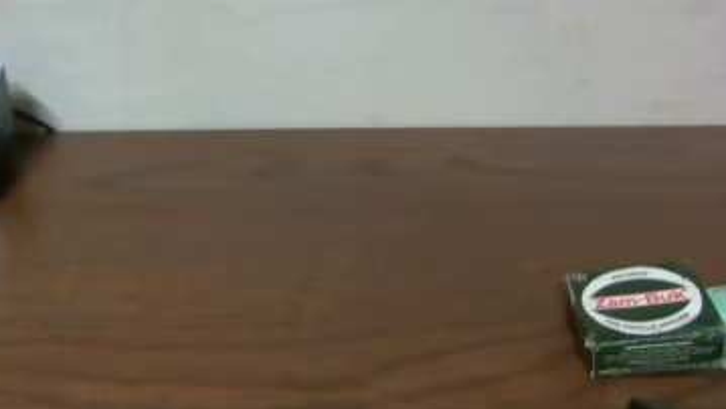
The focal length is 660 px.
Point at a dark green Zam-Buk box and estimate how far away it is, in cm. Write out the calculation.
Position in the image: (650, 324)
Edge pixels: (577, 327), (716, 312)
Span in pixels = sqrt((716 - 577)^2 + (327 - 312)^2) = 140 px
True span ≈ 7.0 cm
Distance from the camera = focal length * true span / span in pixels = 660 * 7.0 / 140 = 33.0 cm
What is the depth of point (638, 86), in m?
0.607
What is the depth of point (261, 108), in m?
0.615
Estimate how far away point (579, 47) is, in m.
0.589
